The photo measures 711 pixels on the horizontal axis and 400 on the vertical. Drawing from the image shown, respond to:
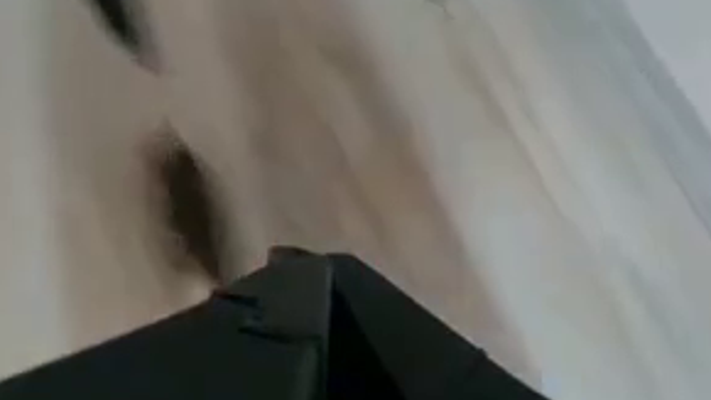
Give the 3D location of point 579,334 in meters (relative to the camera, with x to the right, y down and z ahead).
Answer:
(0.039, 0.023, 0.148)

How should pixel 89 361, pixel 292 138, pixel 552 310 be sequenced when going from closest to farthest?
pixel 89 361
pixel 552 310
pixel 292 138

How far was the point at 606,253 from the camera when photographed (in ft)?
0.505

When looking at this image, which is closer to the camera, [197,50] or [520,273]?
[520,273]

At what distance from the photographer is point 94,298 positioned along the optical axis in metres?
0.156

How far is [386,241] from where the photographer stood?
0.158 m

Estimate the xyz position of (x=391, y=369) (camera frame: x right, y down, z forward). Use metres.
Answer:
(0.003, 0.015, 0.074)

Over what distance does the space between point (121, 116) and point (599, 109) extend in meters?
0.103

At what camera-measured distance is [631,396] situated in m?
0.142

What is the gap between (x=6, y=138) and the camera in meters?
0.177

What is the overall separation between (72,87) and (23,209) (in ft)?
0.109

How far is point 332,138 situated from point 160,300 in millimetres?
49

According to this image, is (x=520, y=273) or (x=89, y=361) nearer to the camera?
(x=89, y=361)

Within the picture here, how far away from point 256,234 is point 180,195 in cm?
1.9

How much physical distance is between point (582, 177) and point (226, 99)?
0.077 metres

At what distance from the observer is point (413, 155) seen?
0.546 feet

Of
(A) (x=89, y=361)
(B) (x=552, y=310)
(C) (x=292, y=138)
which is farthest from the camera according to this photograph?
(C) (x=292, y=138)

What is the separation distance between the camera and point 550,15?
18.1cm

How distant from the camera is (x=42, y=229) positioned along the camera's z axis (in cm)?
16.4

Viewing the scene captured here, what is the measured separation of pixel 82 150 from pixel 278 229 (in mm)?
51

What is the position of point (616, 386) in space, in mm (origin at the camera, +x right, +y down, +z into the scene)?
(43, 31, 143)

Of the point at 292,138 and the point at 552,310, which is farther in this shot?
the point at 292,138

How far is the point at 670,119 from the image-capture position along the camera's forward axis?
0.166 m
